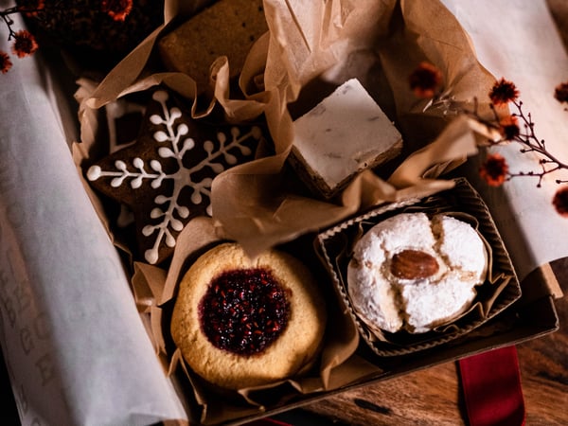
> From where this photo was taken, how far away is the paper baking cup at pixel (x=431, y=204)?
Approx. 29.2 cm
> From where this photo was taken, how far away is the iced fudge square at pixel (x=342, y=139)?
Approx. 28.4 cm
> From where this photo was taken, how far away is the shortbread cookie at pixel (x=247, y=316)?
Approx. 27.7 cm
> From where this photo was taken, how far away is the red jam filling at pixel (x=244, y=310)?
Approx. 27.8 cm
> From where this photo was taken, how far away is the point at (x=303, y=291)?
Approx. 28.3 cm
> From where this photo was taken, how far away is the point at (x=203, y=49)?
Approx. 29.3 cm
